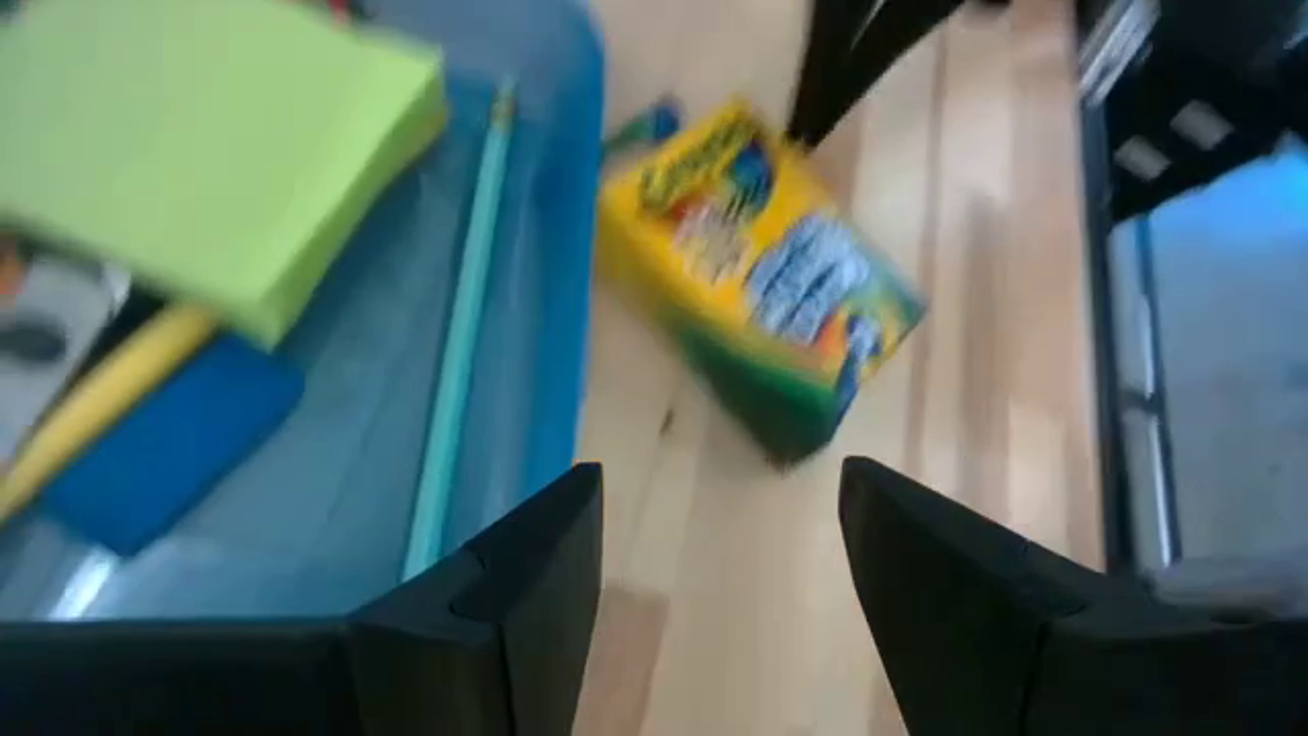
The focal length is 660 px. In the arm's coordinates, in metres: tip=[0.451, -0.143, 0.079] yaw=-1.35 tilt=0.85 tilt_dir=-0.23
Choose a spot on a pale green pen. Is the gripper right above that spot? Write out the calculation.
Pale green pen: at (460, 348)
Where the gripper would land: (563, 550)
Offset right in the image: about -0.034 m
Offset up in the image: about 0.051 m
Image right, in the arm's axes = (cos(yaw), sin(yaw)) = (cos(-1.35), sin(-1.35)) = (0.219, -0.976)
Image up, in the arm's axes = (-sin(yaw), cos(yaw)) = (0.976, 0.219)
Move = offset right * image right + offset up * image up = -0.034 * (0.219, -0.976) + 0.051 * (0.976, 0.219) = (0.042, 0.044) m
Target = tip + move = (0.451, -0.143) + (0.042, 0.044) = (0.493, -0.099) m
Distance to move = sqrt(0.042^2 + 0.044^2) = 0.061 m
Lined up (within 0.02 m)? 0.061 >= 0.02, so no
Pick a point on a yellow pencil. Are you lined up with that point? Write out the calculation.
Yellow pencil: at (103, 409)
Where the gripper would land: (563, 550)
Offset right in the image: about -0.103 m
Offset up in the image: about 0.020 m
Image right, in the arm's axes = (cos(yaw), sin(yaw)) = (cos(-1.35), sin(-1.35)) = (0.219, -0.976)
Image up, in the arm's axes = (-sin(yaw), cos(yaw)) = (0.976, 0.219)
Move = offset right * image right + offset up * image up = -0.103 * (0.219, -0.976) + 0.020 * (0.976, 0.219) = (-0.003, 0.105) m
Target = tip + move = (0.451, -0.143) + (-0.003, 0.105) = (0.448, -0.038) m
Distance to move = sqrt((-0.003)^2 + 0.105^2) = 0.105 m
Lined up (within 0.02 m)? 0.105 >= 0.02, so no
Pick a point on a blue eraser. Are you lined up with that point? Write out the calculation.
Blue eraser: at (164, 440)
Where the gripper would land: (563, 550)
Offset right in the image: about -0.093 m
Offset up in the image: about 0.017 m
Image right, in the arm's axes = (cos(yaw), sin(yaw)) = (cos(-1.35), sin(-1.35)) = (0.219, -0.976)
Image up, in the arm's axes = (-sin(yaw), cos(yaw)) = (0.976, 0.219)
Move = offset right * image right + offset up * image up = -0.093 * (0.219, -0.976) + 0.017 * (0.976, 0.219) = (-0.004, 0.094) m
Target = tip + move = (0.451, -0.143) + (-0.004, 0.094) = (0.447, -0.049) m
Distance to move = sqrt((-0.004)^2 + 0.094^2) = 0.094 m
Lined up (within 0.02 m)? 0.094 >= 0.02, so no
